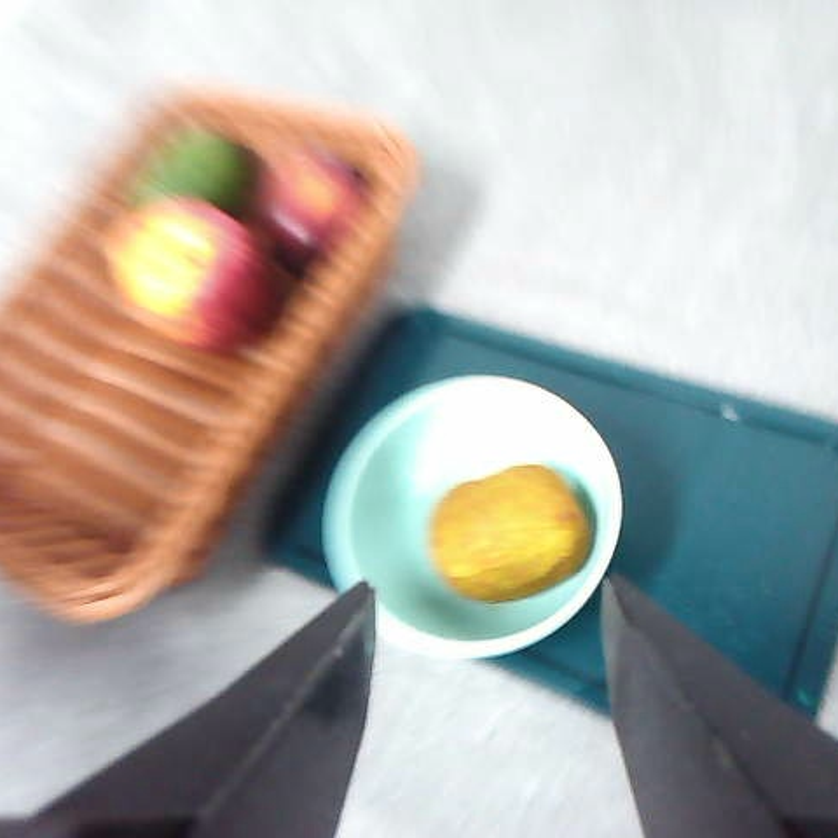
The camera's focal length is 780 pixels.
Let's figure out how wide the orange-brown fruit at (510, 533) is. 0.070 metres
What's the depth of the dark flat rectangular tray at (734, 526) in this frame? 0.358 metres
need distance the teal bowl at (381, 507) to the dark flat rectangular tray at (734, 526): 0.160 metres
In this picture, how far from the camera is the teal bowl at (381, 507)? 0.357 metres
